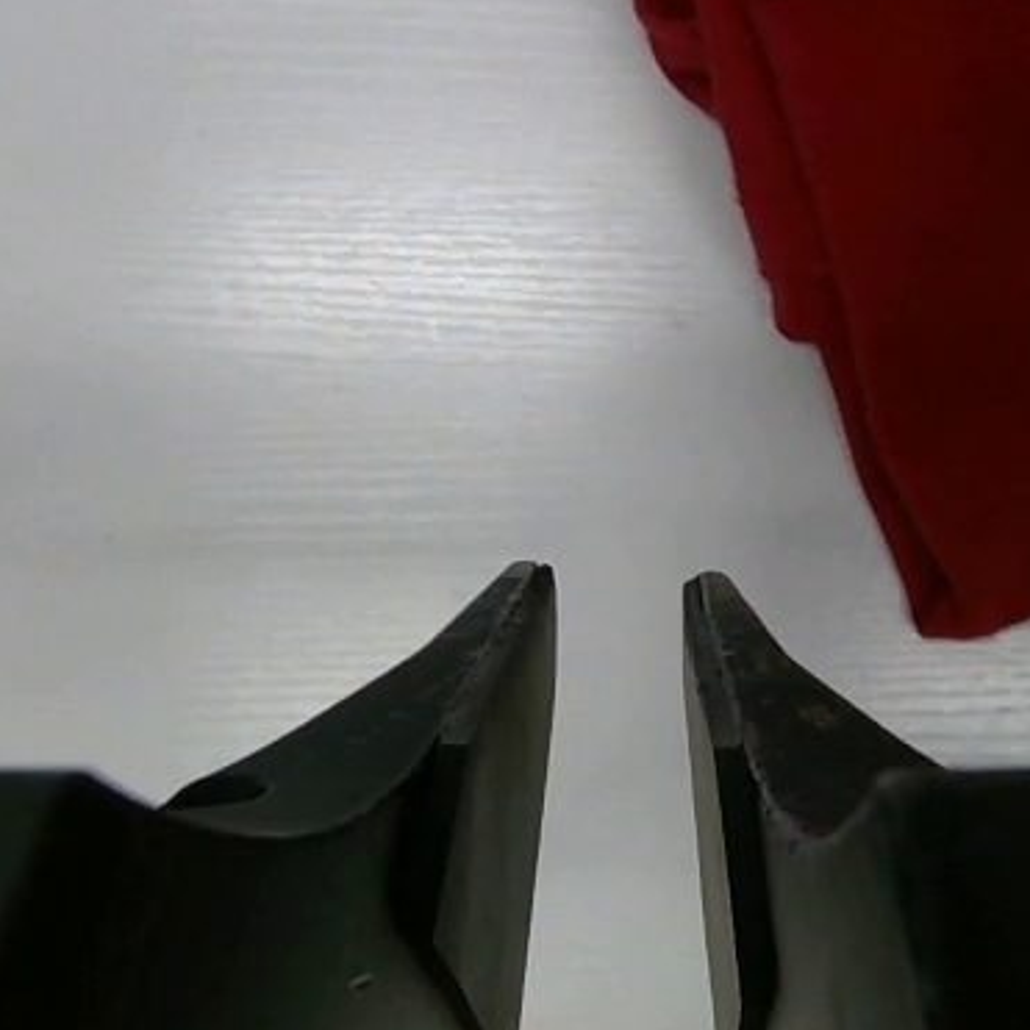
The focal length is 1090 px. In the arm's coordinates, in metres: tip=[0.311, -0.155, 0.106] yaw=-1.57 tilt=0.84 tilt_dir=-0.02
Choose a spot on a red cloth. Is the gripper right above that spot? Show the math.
Red cloth: pixel (992, 26)
Where the gripper would land: (626, 521)
Gap right in the picture ~ 0.073 m
Gap up in the picture ~ 0.100 m
Picture right, in the arm's axes = (cos(yaw), sin(yaw)) = (cos(-1.57), sin(-1.57)) = (0.001, -1.000)
Picture up, in the arm's axes = (-sin(yaw), cos(yaw)) = (1.000, 0.001)
Move = gap right * picture right + gap up * picture up = 0.073 * (0.001, -1.000) + 0.100 * (1.000, 0.001) = (0.100, -0.073) m
Goal = tip + move = (0.311, -0.155) + (0.100, -0.073) = (0.411, -0.228) m
Distance to move = sqrt(0.100**2 + (-0.073)**2) = 0.124 m
Lined up (within 0.02 m)? 0.124 >= 0.02, so no
